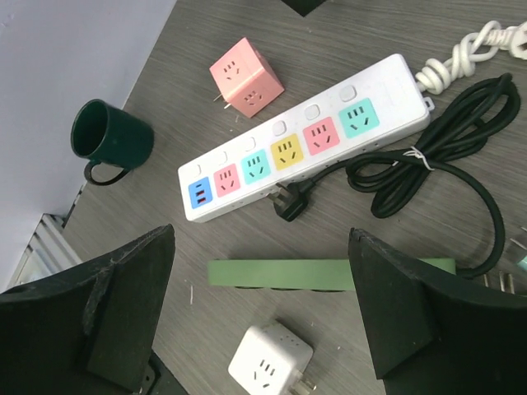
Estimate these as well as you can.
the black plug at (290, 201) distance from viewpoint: 34.7 cm
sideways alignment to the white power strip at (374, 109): right by 11.1 cm
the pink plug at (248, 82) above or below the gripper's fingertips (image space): above
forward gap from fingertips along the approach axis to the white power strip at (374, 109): 19.0 cm
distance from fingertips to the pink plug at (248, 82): 26.4 cm
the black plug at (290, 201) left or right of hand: right
